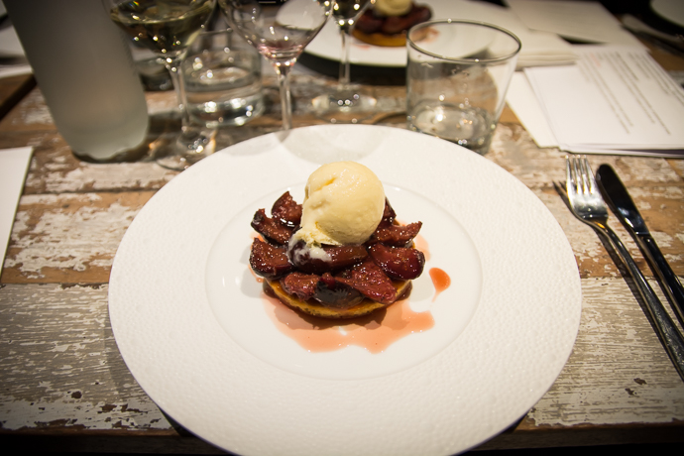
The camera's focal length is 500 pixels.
(1) Work out how far the dessert on plate located at x=335, y=245 is from the camera's viewpoint.
Solution: roughly 28.9 centimetres
(2) How far away from the viewer does the scoop of ice cream located at x=341, y=205 sit?
Solution: roughly 27.7 centimetres
(3) How far off is the roasted fig slice located at x=326, y=260 from the glass of water located at x=459, y=79?
Solution: roughly 22.6 centimetres
(4) depth from camera for the glass of water located at x=459, y=79
Solution: roughly 41.7 centimetres
(5) Which one's further back, the roasted fig slice located at x=326, y=260 or the point at x=599, y=193?
Solution: the point at x=599, y=193
